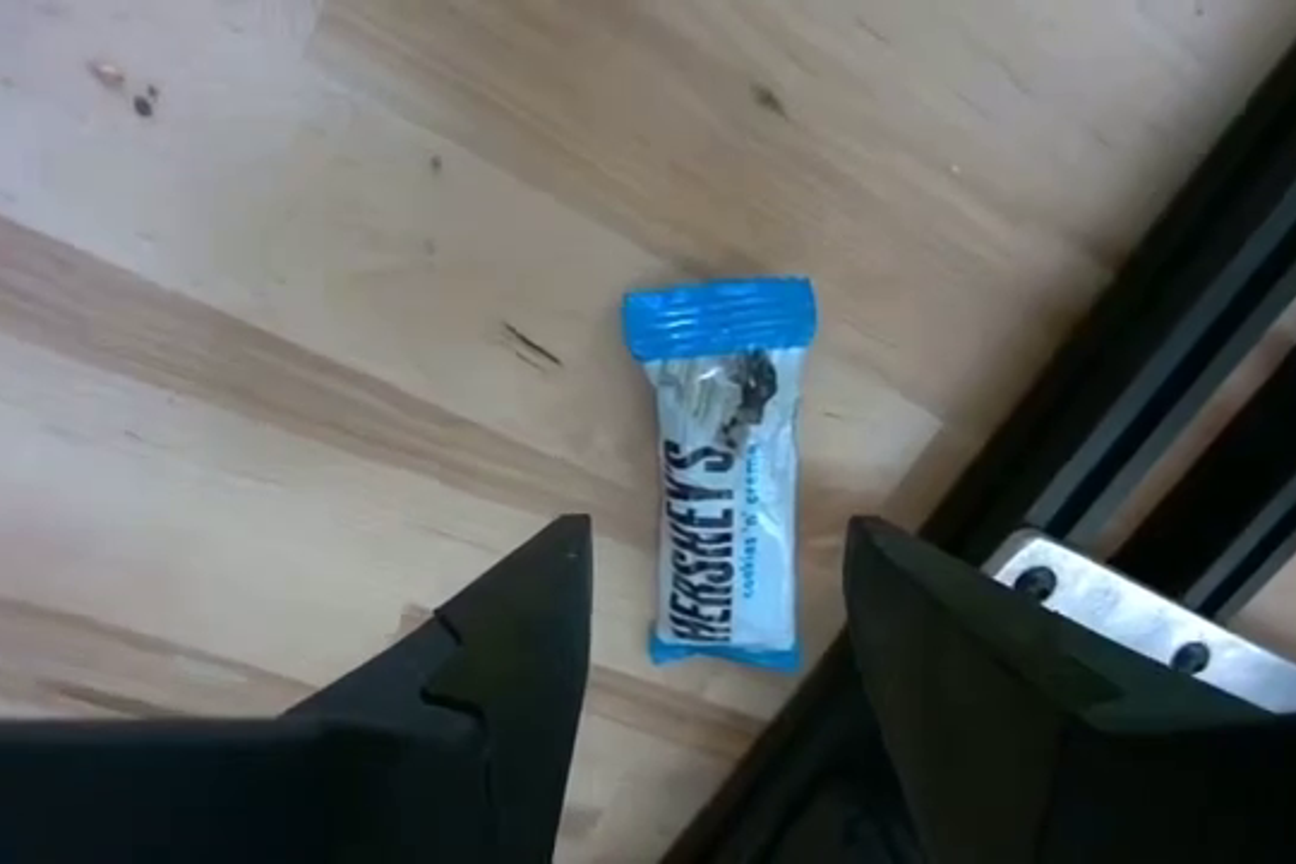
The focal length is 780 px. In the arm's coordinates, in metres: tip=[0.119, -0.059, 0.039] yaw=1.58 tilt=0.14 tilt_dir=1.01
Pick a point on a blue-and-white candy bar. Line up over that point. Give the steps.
Blue-and-white candy bar: pixel (728, 469)
Going straight down, the gripper lands at: (701, 443)
Offset right in the picture ≈ 0.005 m
Offset up in the picture ≈ -0.006 m
Picture right, in the arm's axes = (cos(yaw), sin(yaw)) = (cos(1.58), sin(1.58)) = (-0.009, 1.000)
Picture up, in the arm's axes = (-sin(yaw), cos(yaw)) = (-1.000, -0.009)
Move = offset right * picture right + offset up * picture up = 0.005 * (-0.009, 1.000) + (-0.006) * (-1.000, -0.009) = (0.006, 0.005) m
New position = tip + move = (0.119, -0.059) + (0.006, 0.005) = (0.125, -0.054) m
Length of the move = sqrt(0.006^2 + 0.005^2) = 0.008 m
Lined up before the move (within 0.02 m)? 0.008 < 0.02, so yes
